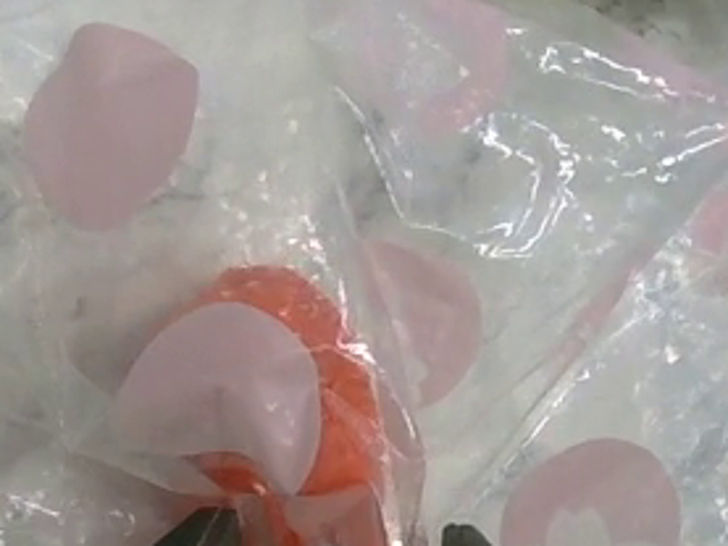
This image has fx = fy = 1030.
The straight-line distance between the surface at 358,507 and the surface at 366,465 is 0.6 cm.
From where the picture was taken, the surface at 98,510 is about 17.5 cm away.
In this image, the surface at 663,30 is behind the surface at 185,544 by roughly 20.0 cm.
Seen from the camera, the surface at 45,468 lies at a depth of 17.0 cm.
